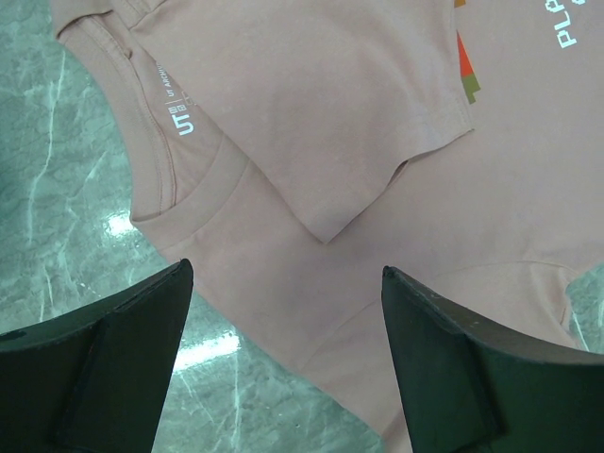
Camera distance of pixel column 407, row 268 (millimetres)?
270 mm, roughly.

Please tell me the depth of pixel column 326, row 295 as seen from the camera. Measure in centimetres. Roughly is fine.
Somewhere near 26 cm.

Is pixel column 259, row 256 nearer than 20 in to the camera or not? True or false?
true

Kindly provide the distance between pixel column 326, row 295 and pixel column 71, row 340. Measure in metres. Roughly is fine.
Around 0.20 m.

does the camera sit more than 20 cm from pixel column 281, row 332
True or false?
true

